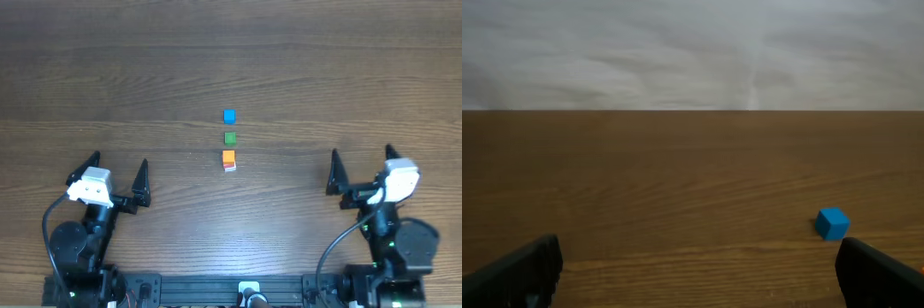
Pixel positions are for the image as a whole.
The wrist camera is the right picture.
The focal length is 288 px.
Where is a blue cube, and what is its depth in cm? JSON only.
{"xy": [832, 223], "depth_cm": 33.3}
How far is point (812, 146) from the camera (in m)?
0.553
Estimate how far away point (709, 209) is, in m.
0.379
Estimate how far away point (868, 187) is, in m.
0.447
